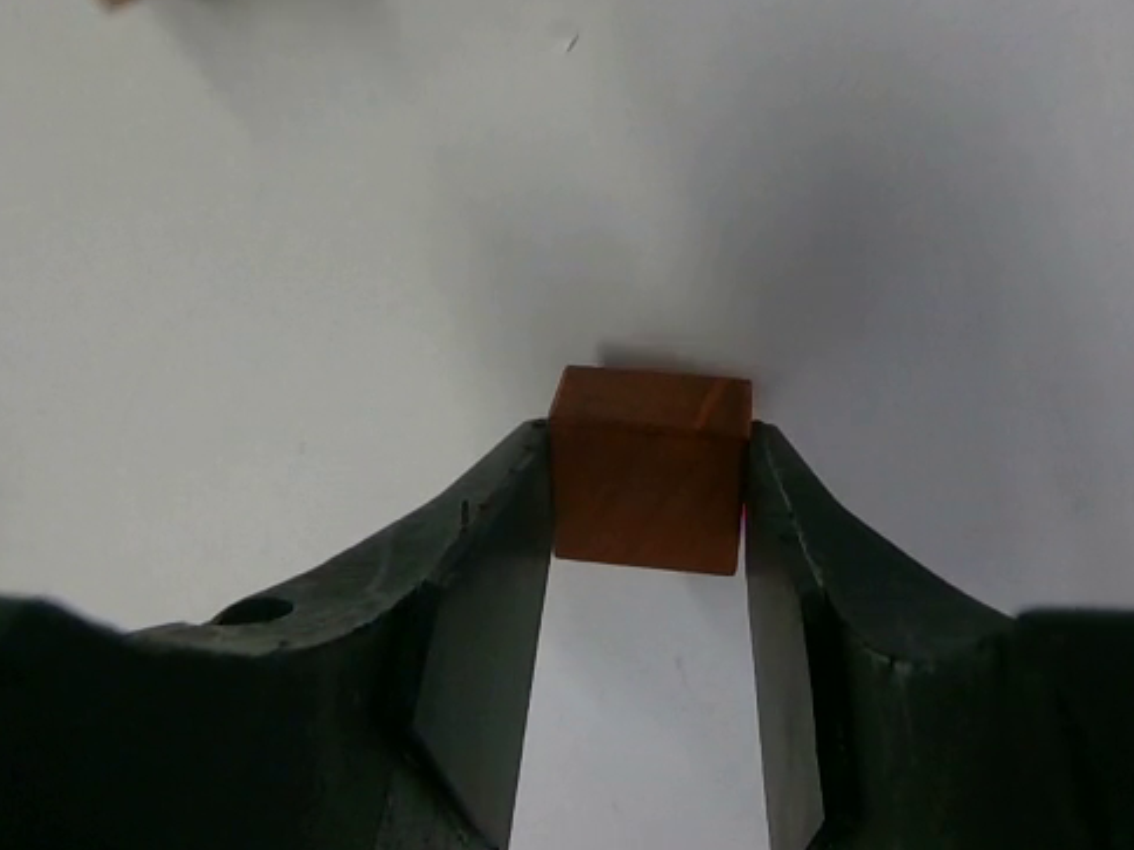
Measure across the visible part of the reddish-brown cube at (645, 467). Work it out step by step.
Physical size ≈ 3.0 cm
Edge pixels: (636, 564), (655, 373)
Size in pixels = √((655 − 636)² + (564 − 373)²) = 192 px
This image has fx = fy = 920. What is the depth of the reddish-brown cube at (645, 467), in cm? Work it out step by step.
Depth = focal length × physical size ÷ size in pixels = 920 × 3.0 ÷ 192 = 14.4 cm
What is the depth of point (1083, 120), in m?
0.12
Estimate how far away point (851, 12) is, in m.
0.12
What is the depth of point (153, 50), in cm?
13.1
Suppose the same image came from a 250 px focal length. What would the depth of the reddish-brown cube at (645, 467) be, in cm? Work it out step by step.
Depth = focal length × physical size ÷ size in pixels = 250 × 3.0 ÷ 192 = 3.9 cm
